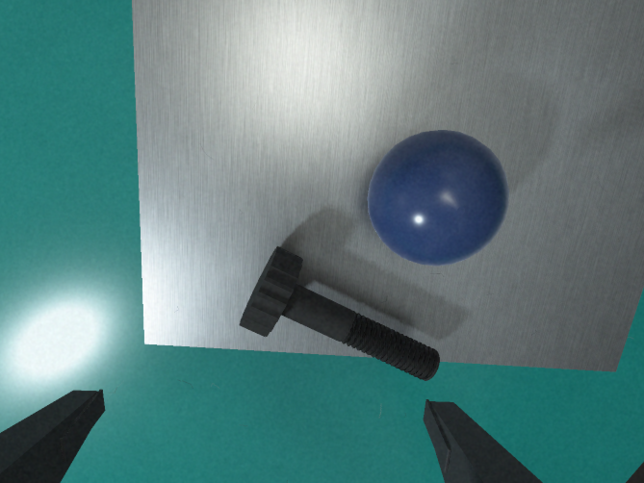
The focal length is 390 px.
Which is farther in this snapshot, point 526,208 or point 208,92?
point 526,208

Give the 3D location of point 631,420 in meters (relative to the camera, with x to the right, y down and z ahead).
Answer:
(0.219, 0.127, 0.276)

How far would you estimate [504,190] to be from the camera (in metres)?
0.171

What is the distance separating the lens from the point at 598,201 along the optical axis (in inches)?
9.19

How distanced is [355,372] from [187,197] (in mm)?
155

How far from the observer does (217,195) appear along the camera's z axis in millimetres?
222

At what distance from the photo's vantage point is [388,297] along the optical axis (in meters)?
0.243

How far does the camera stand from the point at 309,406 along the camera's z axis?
0.262m

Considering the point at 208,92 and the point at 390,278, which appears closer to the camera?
the point at 208,92

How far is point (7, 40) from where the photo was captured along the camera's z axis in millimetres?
198

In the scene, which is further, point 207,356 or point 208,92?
point 207,356

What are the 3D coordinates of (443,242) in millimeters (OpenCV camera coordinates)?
(53, 1, 169)

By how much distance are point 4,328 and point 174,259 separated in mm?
120

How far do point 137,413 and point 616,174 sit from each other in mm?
337

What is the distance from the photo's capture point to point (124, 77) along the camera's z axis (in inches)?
8.06

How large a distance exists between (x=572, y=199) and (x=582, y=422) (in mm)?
163

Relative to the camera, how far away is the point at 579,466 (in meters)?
0.285
